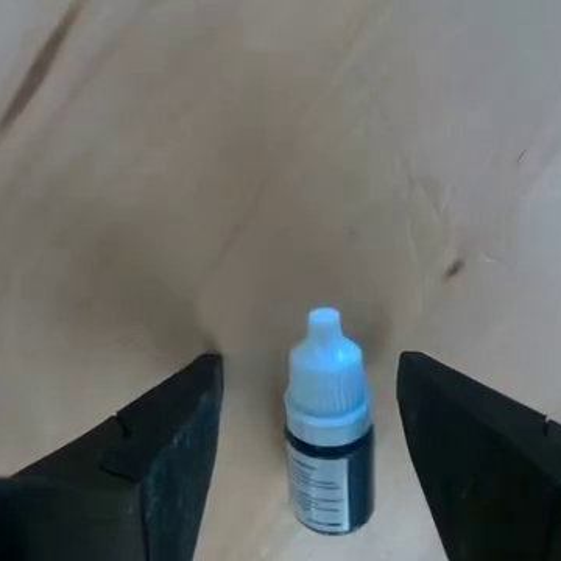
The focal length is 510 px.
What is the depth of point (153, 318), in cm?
9.7
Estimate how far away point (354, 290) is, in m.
0.10
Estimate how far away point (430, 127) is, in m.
0.09
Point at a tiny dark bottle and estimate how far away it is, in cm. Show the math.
Position in the image: (329, 444)
Opposite edges: (285, 423), (372, 419)
Span in the image = √((372 − 285)² + (423 − 419)²) = 87 px
Actual span ≈ 1.7 cm
Distance from the camera = focal length × actual span ÷ span in the image = 510 × 1.7 ÷ 87 = 10.0 cm
